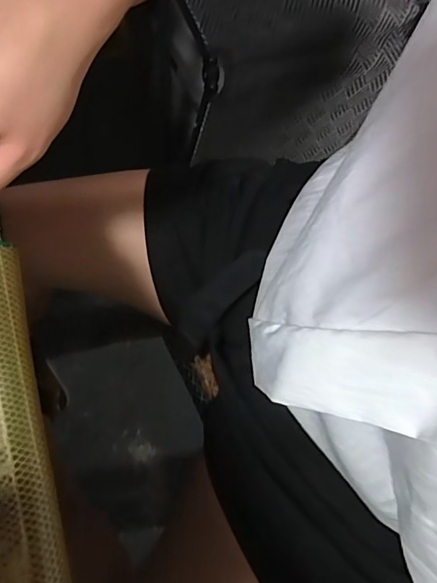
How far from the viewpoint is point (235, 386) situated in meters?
0.431

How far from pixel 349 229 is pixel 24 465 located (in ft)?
0.625

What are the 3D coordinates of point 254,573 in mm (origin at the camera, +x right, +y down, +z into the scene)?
(15, 219, 436)

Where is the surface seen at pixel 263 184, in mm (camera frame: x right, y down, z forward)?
(34, -109, 444)

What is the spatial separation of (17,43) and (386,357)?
20.9 cm

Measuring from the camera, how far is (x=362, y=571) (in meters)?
0.438

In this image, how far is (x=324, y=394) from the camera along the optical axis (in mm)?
254

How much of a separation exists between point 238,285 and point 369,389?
0.579 feet

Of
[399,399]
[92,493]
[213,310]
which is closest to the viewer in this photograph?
[399,399]

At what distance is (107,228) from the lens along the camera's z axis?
42.9 cm

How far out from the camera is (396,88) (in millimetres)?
203

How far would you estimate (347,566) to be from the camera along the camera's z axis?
0.437 m

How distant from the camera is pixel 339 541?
435 mm

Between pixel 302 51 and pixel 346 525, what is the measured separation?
77.3 cm

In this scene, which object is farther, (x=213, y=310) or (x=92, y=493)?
(x=92, y=493)

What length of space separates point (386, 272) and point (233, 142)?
77.8 cm

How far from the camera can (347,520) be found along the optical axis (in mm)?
431

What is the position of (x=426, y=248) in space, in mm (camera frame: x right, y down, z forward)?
(76, -22, 206)

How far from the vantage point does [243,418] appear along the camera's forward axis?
1.420ft

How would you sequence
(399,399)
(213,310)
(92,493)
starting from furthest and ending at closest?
1. (92,493)
2. (213,310)
3. (399,399)

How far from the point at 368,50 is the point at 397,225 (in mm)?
833

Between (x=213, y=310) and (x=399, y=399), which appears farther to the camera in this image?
(x=213, y=310)
